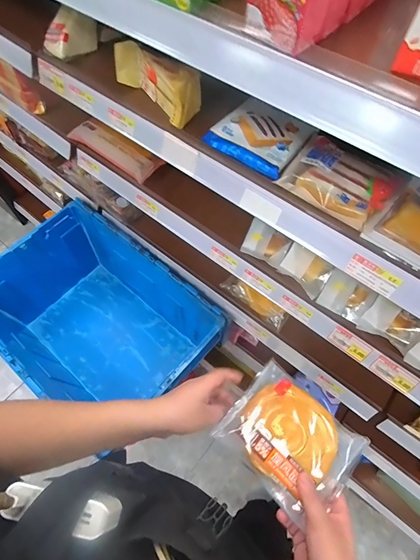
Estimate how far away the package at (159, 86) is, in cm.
52.4
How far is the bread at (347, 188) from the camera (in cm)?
44.2
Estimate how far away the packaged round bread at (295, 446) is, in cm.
49.3
